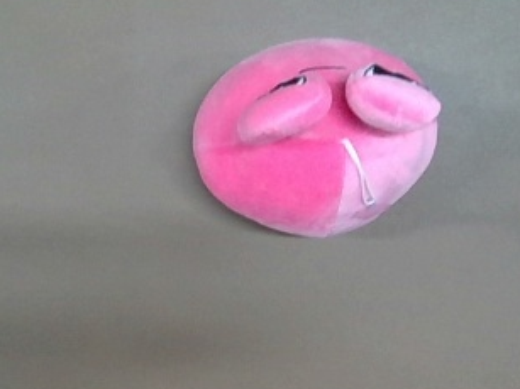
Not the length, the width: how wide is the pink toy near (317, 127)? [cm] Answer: 18.5 cm
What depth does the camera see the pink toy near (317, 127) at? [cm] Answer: 44.0 cm
